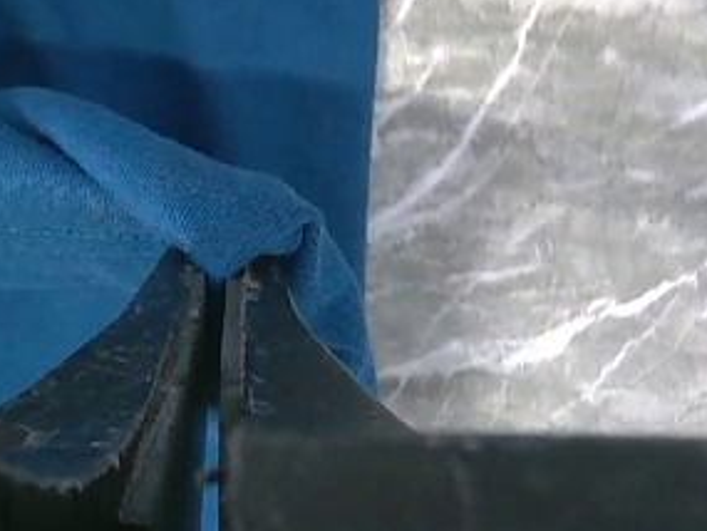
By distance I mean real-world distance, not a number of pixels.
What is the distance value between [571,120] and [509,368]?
0.057m

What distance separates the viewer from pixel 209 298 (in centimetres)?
11.8

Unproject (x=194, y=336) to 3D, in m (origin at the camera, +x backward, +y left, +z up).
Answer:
(-0.105, 0.017, -0.007)

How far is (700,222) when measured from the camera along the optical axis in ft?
0.676

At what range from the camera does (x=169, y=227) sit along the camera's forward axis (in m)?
0.141

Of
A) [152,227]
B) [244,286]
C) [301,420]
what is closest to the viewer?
[301,420]

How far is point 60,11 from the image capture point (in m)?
0.199

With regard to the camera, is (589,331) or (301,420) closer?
(301,420)

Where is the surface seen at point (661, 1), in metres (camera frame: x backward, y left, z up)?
(-0.191, -0.060, 0.052)

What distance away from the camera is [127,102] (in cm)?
20.4

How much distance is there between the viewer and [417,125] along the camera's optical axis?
0.677ft

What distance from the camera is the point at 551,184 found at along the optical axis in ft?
0.680

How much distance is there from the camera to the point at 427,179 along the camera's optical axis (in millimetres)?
210

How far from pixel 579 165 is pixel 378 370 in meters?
0.065

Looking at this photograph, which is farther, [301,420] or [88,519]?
[301,420]

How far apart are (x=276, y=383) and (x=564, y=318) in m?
0.138

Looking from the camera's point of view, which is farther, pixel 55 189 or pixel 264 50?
pixel 264 50

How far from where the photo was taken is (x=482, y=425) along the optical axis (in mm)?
230

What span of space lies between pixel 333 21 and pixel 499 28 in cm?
3.4

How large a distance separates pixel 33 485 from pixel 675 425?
200 mm

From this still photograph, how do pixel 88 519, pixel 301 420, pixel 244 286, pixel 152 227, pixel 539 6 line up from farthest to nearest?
1. pixel 539 6
2. pixel 152 227
3. pixel 244 286
4. pixel 301 420
5. pixel 88 519

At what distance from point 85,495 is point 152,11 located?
0.165 metres

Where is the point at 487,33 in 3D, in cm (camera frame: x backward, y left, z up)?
(-19.7, -2.7, 4.7)
